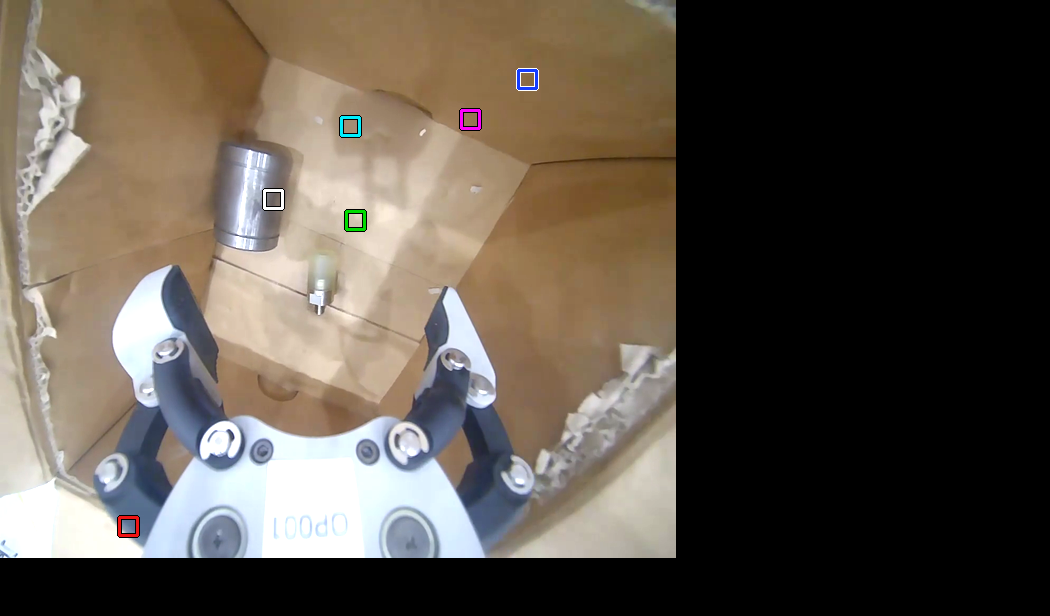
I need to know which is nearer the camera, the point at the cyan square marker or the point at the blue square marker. point at the blue square marker
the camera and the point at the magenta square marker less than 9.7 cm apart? Nope
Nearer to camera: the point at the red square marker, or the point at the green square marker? point at the red square marker
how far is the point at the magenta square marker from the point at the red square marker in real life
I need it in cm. 23.9
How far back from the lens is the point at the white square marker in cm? 18.5
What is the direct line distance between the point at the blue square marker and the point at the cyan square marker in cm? 11.8
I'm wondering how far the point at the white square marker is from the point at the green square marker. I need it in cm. 7.2
